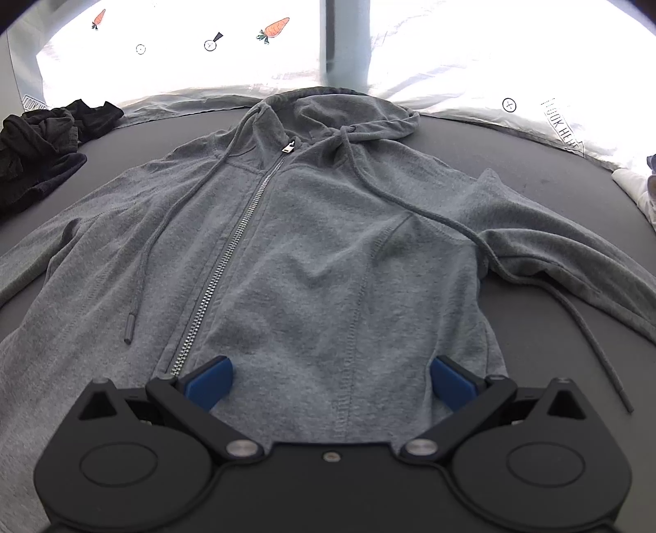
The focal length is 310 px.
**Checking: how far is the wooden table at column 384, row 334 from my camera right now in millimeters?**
Can't see any wooden table

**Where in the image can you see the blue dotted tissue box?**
Not in this picture

**In the actual world, the zipper at column 230, row 254 is how far from pixel column 228, row 341 in millimeters?**
73 millimetres

**Please give distance of the grey zip-up hoodie at column 311, row 229 from pixel column 179, row 82. Use millimeters.**
587 millimetres

